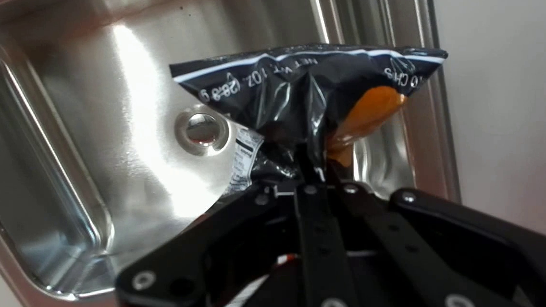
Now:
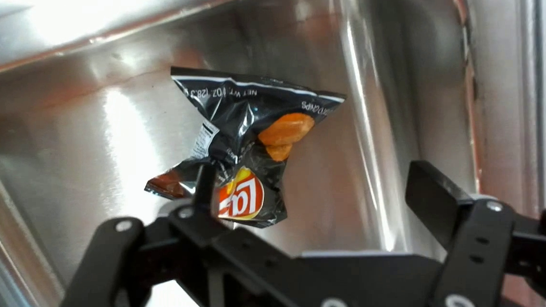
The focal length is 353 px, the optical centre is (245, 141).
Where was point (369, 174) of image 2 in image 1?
hidden
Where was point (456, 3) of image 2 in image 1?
out of view
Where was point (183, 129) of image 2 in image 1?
[185, 51]
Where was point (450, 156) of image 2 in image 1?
hidden
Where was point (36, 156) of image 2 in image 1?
[71, 77]
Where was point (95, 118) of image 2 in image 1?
[117, 45]
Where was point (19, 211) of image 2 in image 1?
[63, 123]
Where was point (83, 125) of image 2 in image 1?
[108, 50]
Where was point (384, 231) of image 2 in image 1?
hidden
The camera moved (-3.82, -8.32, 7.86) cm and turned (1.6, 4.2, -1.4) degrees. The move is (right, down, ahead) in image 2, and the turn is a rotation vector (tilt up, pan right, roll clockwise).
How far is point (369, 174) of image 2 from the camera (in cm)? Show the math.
Same point in image 1: hidden, so can't triangulate
Depth ≈ 32.4 cm
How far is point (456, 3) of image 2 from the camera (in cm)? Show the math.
Same point in image 1: out of view, so can't triangulate
Depth ≈ 19.1 cm
